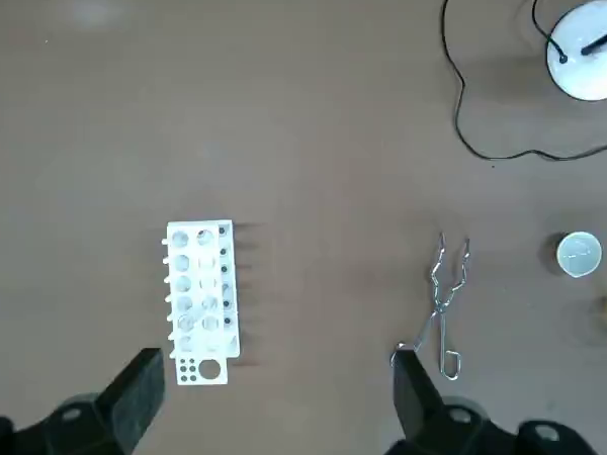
The distance of the surface at (46, 286) from the surface at (337, 223) is about 0.481 metres.
The camera sees the surface at (85, 146) at a depth of 0.608 metres.
The distance from the camera to the surface at (46, 286) is 0.630 metres.
As the crow flies, the surface at (225, 47) to the surface at (85, 146) is 0.266 metres.
The photo places the surface at (337, 223) at a depth of 0.610 metres.
From the lens, the surface at (199, 143) is about 0.603 metres away.
As far as I can tell, the surface at (374, 232) is 0.610 metres from the camera.
